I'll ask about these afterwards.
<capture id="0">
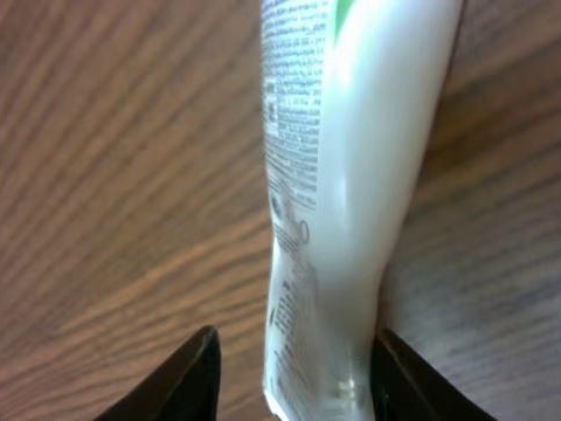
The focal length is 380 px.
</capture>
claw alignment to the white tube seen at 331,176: 0.4 inches right and 1.4 inches up.
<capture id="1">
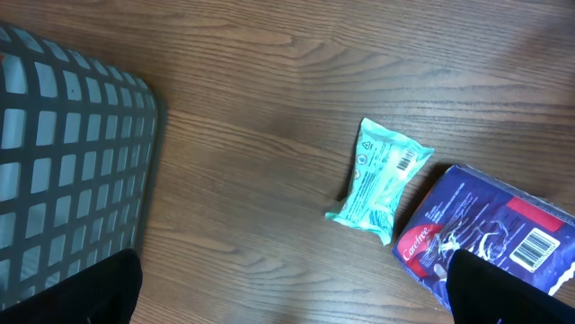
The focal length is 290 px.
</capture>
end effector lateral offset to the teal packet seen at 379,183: 4.0 inches right.
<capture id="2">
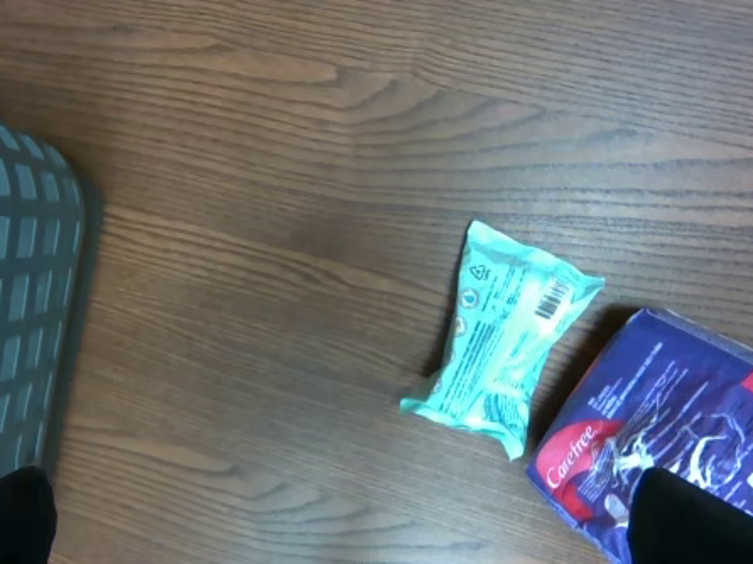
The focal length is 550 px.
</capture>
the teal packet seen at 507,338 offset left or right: 4.2 inches right.
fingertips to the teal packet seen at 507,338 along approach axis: 8.5 inches.
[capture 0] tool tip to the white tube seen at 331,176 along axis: 1.1 inches.
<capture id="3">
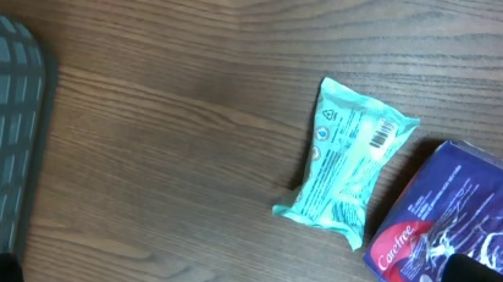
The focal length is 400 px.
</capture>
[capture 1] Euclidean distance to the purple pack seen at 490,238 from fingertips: 9.2 inches.
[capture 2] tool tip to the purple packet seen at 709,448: 9.2 inches.
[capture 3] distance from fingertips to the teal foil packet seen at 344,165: 10.0 inches.
